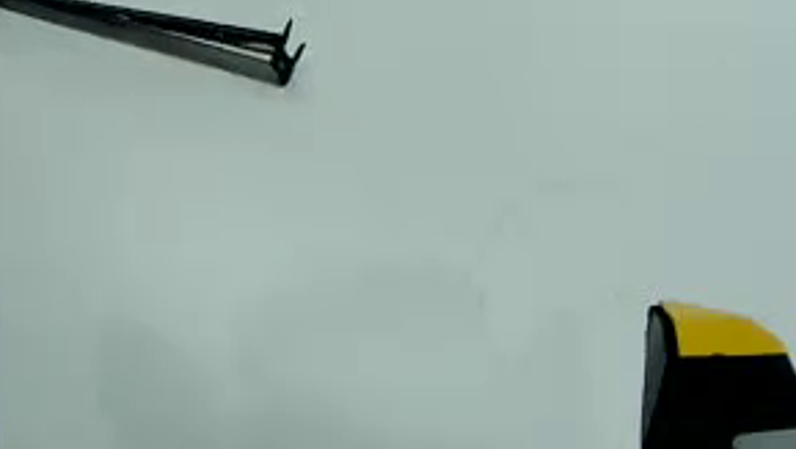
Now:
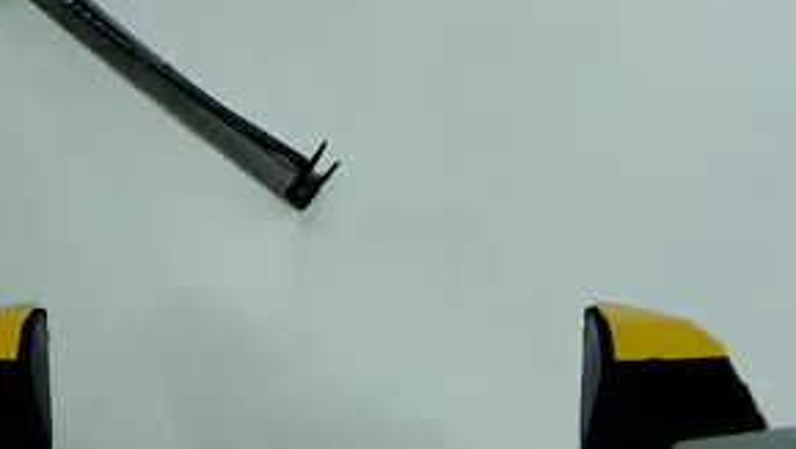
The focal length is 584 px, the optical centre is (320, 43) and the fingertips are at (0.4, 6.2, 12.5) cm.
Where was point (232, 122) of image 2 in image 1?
[210, 34]
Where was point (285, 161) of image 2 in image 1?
[260, 47]
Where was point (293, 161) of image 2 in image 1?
[267, 42]
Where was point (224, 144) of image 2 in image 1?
[206, 58]
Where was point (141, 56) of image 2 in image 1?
[118, 15]
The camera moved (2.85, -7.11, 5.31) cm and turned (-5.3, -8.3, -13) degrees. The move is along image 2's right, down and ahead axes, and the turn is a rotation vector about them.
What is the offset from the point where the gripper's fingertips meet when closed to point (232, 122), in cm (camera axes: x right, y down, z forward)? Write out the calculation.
Same point in image 1: (210, 34)
Lens distortion: small
Without the rotation = (210, 34) rotated by (5.3, 8.3, 13) degrees = (306, -34)
Parallax in y = -34 - 122 = -156 px
Pixels from centre = -34 - 43 = -77 px
Depth = (focal length * move down - pixels from centre * move ahead) / parallax = (584 * (-7.11) - (-77) * 5.31) / (-156) = (-4152.24 - (-408.87)) / (-156) = -3743.37 / (-156) = 24.0 cm
Right of the camera = (x - centre x) * depth / focal length = (232 - 320) * 24.0 / 584 = -3.6 cm
Down from the camera = (y - centre y) * depth / focal length = (122 - 43) * 24.0 / 584 = 3.2 cm
Offset = (right, down, depth) - fingertips = (-3.6, 3.2, 24.0) - (0.4, 6.2, 12.5) = (-4.0, -3.0, 11.5) cm
Is that point where the fingertips would close? no
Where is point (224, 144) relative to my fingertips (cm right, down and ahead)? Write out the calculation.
Same point in image 1: (206, 58)
Lens distortion: small
Without the rotation = (206, 58) rotated by (5.3, 8.3, 13) degrees = (297, -12)
Parallax in y = -12 - 144 = -156 px
Pixels from centre = -12 - 43 = -55 px
Depth = (focal length * move down - pixels from centre * move ahead) / parallax = (584 * (-7.11) - (-55) * 5.31) / (-156) = (-4152.24 - (-292.05)) / (-156) = -3860.19 / (-156) = 24.7 cm
Right of the camera ~ -4.2 cm
Down from the camera ~ 4.4 cm
Offset = (right, down, depth) - fingertips = (-4.2, 4.4, 24.7) - (0.4, 6.2, 12.5) = (-4.6, -1.8, 12.2) cm
Is that point where the fingertips would close? no
